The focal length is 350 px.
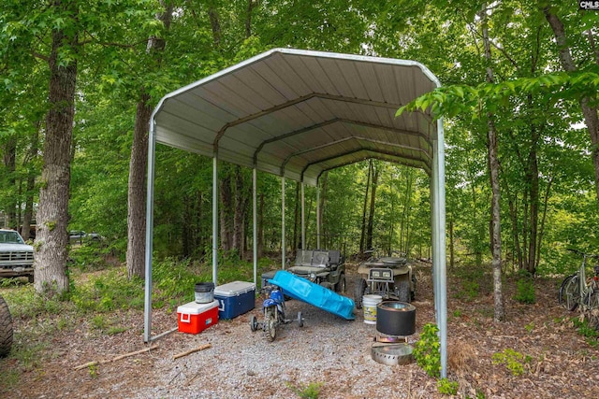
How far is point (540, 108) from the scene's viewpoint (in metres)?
5.71

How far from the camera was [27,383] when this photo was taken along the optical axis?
11.6 ft

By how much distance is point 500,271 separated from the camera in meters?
5.55

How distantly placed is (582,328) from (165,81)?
7368mm

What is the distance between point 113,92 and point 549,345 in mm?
7508

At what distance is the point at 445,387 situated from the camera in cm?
318

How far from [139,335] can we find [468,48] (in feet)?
32.1

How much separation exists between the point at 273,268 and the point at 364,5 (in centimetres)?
746

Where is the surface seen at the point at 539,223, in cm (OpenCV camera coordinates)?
(667, 68, 970)

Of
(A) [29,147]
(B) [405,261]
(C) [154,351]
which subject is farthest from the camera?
(A) [29,147]

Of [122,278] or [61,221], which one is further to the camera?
[122,278]

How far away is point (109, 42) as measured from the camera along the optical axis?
6.09 m

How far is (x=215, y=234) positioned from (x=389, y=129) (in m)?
3.74

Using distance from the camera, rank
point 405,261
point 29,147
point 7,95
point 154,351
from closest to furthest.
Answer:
point 154,351 → point 7,95 → point 405,261 → point 29,147

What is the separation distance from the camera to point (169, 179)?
451 inches

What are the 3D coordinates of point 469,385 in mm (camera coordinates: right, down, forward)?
(1613, 1768, 3314)

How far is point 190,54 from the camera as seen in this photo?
6.65 metres

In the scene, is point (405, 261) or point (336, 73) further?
point (405, 261)

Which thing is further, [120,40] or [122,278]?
[122,278]

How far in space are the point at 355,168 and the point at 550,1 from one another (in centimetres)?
1218

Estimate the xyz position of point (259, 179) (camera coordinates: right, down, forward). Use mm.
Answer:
(-1390, -687, 12195)

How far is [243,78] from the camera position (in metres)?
4.91

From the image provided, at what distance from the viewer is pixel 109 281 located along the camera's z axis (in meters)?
7.48
